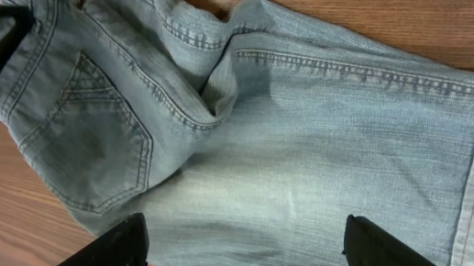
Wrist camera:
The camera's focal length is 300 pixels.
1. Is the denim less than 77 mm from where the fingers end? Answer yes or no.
No
